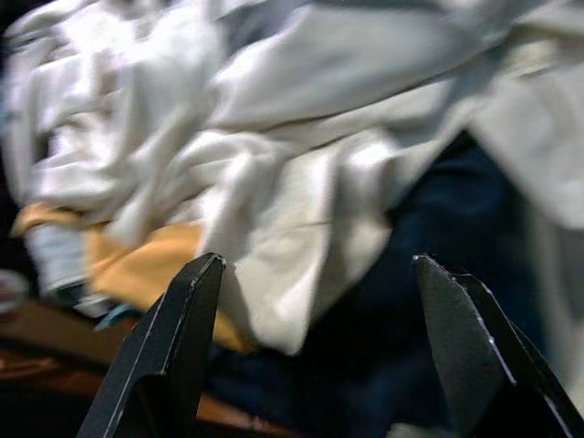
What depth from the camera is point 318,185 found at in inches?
4.78

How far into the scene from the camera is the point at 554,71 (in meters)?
0.126

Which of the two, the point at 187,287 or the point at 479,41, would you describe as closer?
the point at 187,287

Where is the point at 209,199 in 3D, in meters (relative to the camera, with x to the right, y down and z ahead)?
(-0.031, -0.007, 0.134)

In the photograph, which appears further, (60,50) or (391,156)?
(60,50)

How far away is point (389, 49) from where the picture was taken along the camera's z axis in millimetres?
121

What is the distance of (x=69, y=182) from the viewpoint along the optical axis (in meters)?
0.154

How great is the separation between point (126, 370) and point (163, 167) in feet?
0.331

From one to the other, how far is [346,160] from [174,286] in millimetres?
69

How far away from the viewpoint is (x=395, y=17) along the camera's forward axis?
0.120 m

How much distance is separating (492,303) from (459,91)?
80 millimetres

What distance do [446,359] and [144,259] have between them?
4.27 inches

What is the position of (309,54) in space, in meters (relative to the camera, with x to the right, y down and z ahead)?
(0.005, -0.053, 0.121)

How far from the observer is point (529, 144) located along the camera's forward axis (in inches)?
5.00

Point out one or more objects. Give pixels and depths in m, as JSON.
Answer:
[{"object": "hanging white garment", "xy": [300, 182], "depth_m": 0.126}]

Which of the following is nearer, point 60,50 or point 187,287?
point 187,287

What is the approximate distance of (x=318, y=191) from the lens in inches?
4.75

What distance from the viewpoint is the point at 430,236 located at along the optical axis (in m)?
0.128
